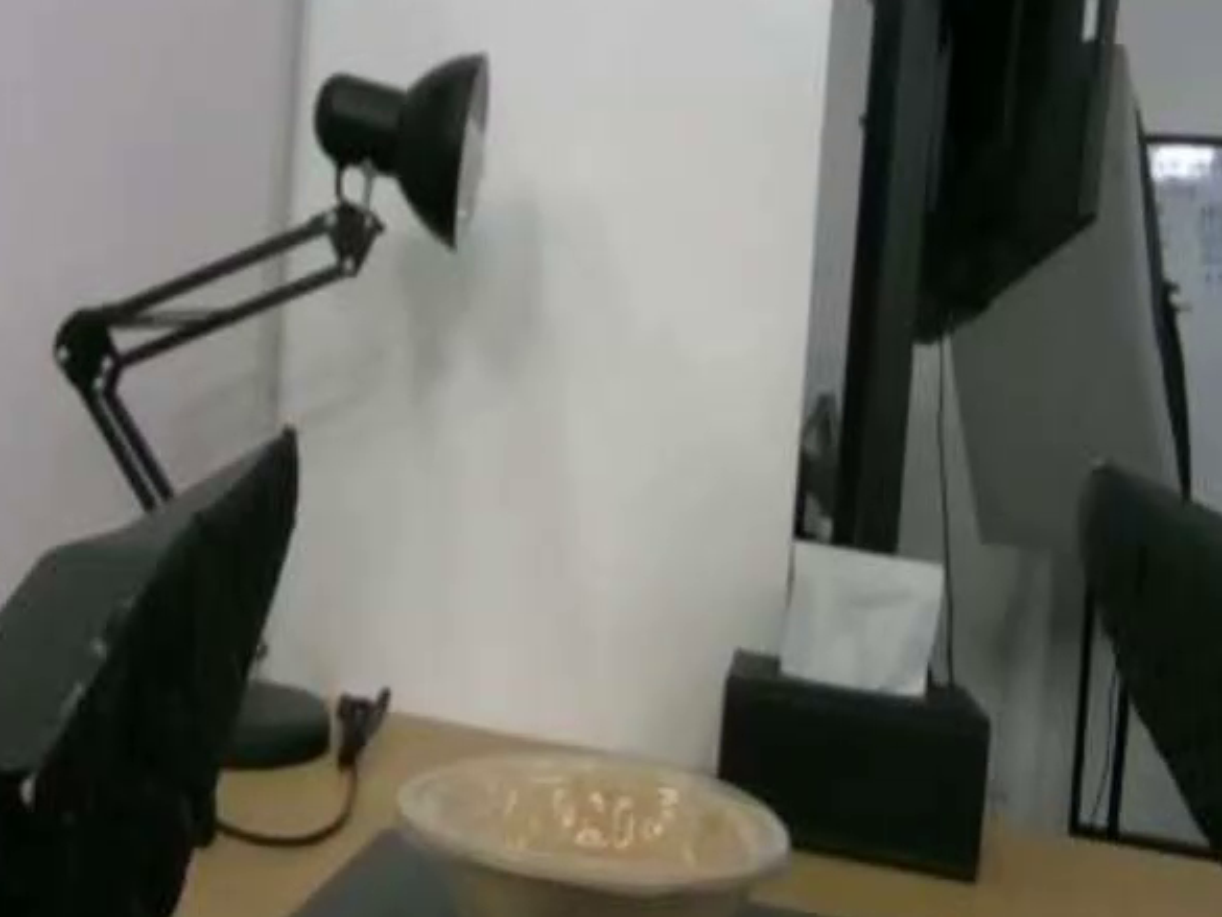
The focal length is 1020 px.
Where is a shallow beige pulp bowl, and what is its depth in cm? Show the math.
Location: (604, 874)
Edge pixels: (445, 873), (773, 873)
Size in the image = 773 - 445 = 328 px
Real size: about 16.6 cm
Depth = focal length * real size / size in the image = 1020 * 16.6 / 328 = 51.6 cm
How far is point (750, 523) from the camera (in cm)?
94.9
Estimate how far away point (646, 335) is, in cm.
96.5
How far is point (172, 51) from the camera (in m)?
1.009
